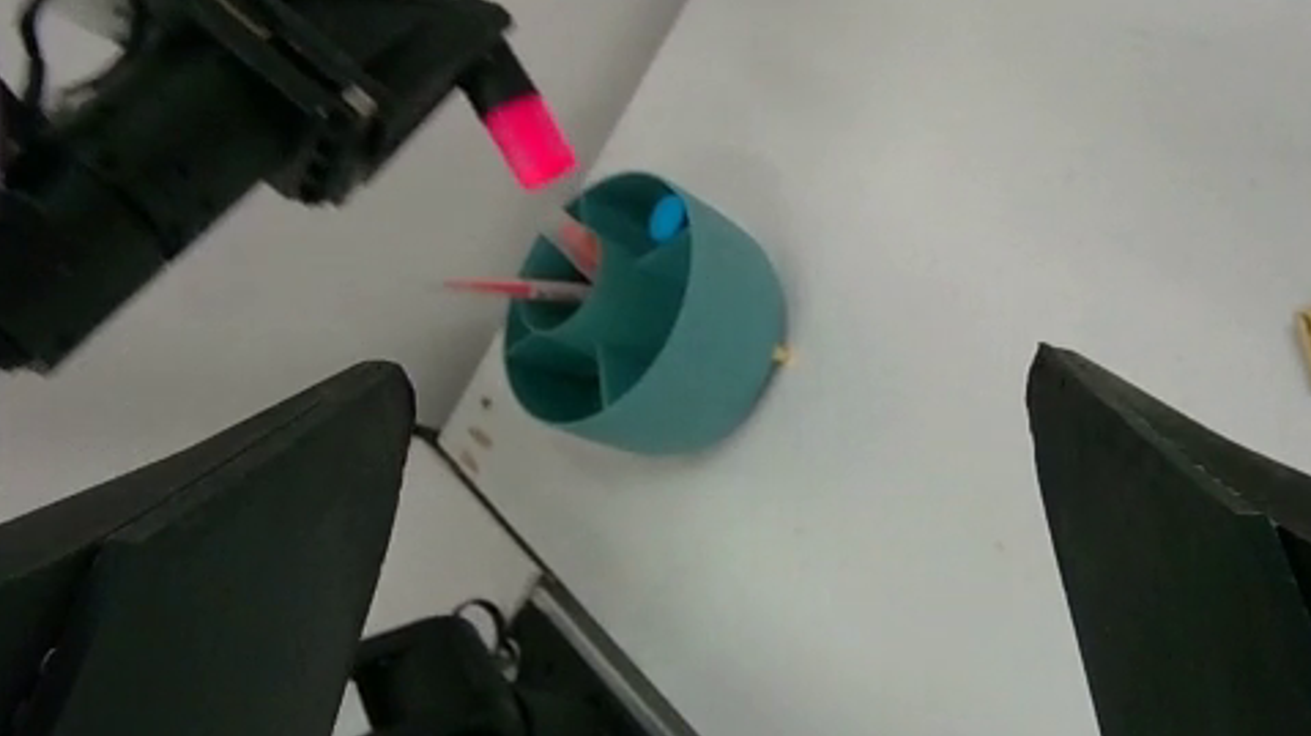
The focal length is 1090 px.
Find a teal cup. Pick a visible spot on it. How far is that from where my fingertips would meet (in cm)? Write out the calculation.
Where the fingertips would meet: at (717, 380), depth: about 14.9 cm
Teal cup: at (655, 368), depth: about 53.3 cm
Forward = object depth - fingertip depth = 53.3 - 14.9 = 38.4 cm
Right of the fingertips: about -4.4 cm
Down from the fingertips: about 4.4 cm
Total distance = sqrt(forward^2 + right^2 + down^2) = sqrt(38.4^2 + (-4.4)^2 + 4.4^2) = 38.9 cm
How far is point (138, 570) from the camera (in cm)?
8.5
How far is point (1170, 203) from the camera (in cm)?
49.9
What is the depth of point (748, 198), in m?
0.68
